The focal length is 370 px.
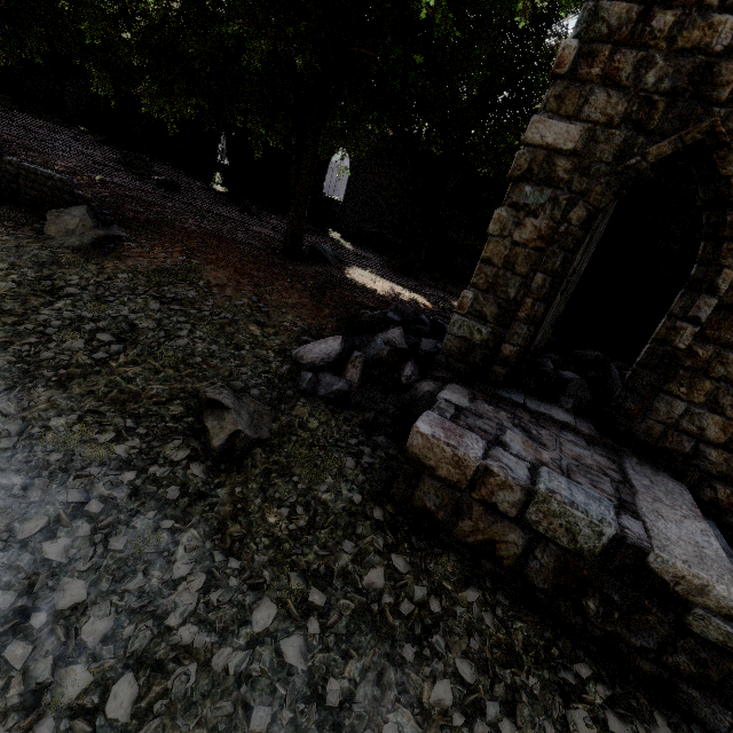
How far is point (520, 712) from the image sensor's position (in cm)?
342

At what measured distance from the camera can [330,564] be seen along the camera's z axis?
4.04 meters

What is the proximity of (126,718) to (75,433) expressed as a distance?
306cm

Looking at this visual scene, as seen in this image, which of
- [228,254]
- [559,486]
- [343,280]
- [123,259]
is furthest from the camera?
[343,280]

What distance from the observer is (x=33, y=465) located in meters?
4.04

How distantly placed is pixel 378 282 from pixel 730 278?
862 centimetres

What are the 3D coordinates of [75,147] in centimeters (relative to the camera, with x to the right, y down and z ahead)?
(-1256, -945, 1580)

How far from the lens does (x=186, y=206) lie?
1224cm

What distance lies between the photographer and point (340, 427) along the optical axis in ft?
18.7

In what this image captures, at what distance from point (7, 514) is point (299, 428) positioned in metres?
3.19

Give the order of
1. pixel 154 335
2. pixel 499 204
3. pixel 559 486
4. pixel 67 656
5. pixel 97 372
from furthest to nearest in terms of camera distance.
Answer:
pixel 499 204 > pixel 154 335 > pixel 97 372 > pixel 559 486 > pixel 67 656

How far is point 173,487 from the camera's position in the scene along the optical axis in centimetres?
423

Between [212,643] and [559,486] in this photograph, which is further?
[559,486]

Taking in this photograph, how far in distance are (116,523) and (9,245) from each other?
6.95m

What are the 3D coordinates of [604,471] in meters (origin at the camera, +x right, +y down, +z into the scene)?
(3.13, 1.38, 4.82)

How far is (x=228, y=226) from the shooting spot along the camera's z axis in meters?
11.8

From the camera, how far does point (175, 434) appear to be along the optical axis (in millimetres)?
4828

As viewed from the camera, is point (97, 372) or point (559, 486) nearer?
point (559, 486)

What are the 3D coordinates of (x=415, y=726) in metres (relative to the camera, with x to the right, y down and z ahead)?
(0.42, 3.10, 3.15)

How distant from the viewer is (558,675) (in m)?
3.71

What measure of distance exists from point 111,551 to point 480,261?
6.00 metres

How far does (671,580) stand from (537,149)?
5.39 meters

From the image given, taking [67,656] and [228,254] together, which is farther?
[228,254]
